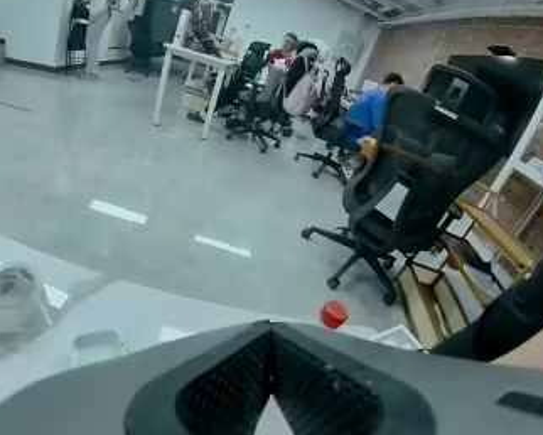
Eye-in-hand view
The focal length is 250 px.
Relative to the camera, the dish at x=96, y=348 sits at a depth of 34.0 centimetres.
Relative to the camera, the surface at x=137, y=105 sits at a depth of 251.9 centimetres.
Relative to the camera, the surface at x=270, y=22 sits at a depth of 378.8 centimetres.
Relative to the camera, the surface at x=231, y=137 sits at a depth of 265.3 centimetres.
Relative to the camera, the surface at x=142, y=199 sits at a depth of 133.3 centimetres.
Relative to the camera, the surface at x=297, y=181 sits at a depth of 232.8 centimetres.
